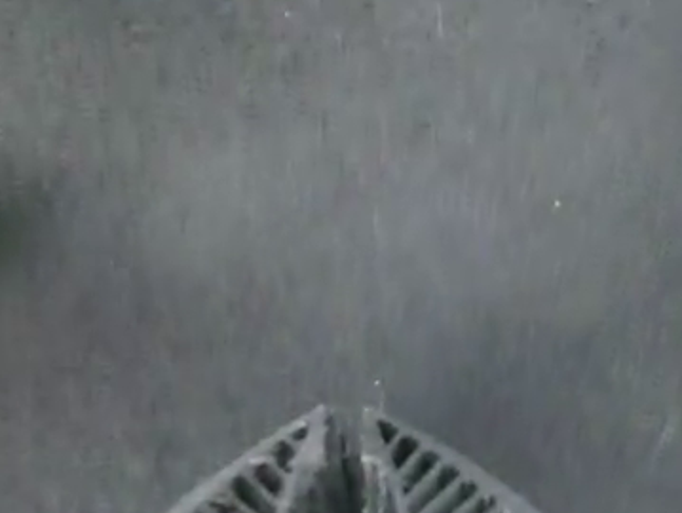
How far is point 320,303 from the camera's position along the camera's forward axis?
6.95 inches

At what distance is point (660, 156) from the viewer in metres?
0.184

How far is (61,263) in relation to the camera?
7.08 inches

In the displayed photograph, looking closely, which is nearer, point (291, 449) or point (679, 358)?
point (291, 449)

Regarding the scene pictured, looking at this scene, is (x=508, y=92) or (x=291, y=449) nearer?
(x=291, y=449)

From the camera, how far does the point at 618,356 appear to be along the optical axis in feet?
0.566

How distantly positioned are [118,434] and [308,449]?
0.061 m

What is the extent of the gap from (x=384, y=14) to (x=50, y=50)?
0.071m

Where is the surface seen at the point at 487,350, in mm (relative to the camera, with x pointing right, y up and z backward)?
(30, -19, -173)

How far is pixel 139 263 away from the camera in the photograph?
18.0 centimetres

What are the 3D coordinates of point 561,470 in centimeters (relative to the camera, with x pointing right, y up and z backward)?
(4.4, -4.3, -16.7)

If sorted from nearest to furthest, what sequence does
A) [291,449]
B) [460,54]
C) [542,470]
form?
[291,449]
[542,470]
[460,54]

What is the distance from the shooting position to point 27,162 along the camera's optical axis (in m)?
0.186

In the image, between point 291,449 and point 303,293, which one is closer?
point 291,449

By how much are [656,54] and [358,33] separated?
0.066m

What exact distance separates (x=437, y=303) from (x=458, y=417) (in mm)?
24

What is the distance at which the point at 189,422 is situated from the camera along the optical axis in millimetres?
170

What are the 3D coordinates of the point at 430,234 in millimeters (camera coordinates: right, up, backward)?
(19, 5, -180)

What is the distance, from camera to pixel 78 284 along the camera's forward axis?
17.9cm

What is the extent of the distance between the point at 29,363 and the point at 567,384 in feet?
0.351

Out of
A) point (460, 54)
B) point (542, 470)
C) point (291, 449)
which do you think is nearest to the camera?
point (291, 449)

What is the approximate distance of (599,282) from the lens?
0.177 metres
